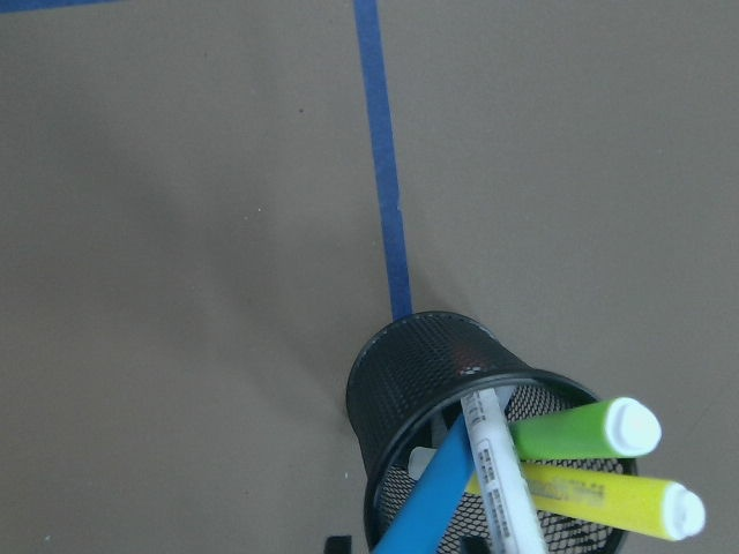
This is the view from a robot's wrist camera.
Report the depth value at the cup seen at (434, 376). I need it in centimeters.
18.3 centimeters
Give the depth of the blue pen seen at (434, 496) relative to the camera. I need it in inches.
6.7 inches
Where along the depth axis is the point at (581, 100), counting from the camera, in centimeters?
24.7 centimeters
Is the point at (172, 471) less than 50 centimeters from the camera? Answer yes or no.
yes
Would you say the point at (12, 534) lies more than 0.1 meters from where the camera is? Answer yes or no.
yes
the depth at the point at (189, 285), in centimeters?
23.8 centimeters
